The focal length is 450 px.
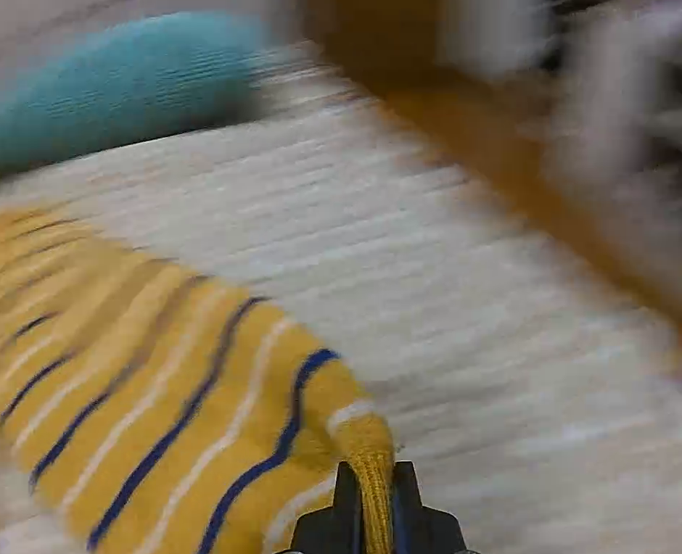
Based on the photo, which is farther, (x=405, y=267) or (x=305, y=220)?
(x=305, y=220)

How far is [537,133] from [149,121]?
221.8 cm

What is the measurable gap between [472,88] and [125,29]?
8.983 feet

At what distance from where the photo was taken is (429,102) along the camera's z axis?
2.43 meters

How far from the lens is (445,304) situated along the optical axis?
240 mm

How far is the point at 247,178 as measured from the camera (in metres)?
0.36

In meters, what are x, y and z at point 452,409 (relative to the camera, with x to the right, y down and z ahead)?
(0.049, 0.057, 0.184)

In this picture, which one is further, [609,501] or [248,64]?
[248,64]

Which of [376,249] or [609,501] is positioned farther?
[376,249]

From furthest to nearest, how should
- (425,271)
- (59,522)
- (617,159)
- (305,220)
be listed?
1. (617,159)
2. (305,220)
3. (425,271)
4. (59,522)

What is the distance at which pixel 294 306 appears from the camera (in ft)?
0.80

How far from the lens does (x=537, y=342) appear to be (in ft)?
0.69

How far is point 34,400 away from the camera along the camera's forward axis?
7.26 inches

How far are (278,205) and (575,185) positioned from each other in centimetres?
167.6

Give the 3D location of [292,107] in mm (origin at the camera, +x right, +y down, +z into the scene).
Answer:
(-64, -222, 549)

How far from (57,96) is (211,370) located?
1.477ft

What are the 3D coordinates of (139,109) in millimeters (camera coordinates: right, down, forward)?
(-228, -199, 449)

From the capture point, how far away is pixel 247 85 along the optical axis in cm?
46.8

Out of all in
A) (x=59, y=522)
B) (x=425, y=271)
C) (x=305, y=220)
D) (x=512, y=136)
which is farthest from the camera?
(x=512, y=136)

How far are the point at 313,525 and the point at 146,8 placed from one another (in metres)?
2.23

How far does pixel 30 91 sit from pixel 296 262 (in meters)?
0.43

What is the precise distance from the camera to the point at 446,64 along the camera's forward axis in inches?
115.89

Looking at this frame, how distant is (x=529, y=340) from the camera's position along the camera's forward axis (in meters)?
0.21
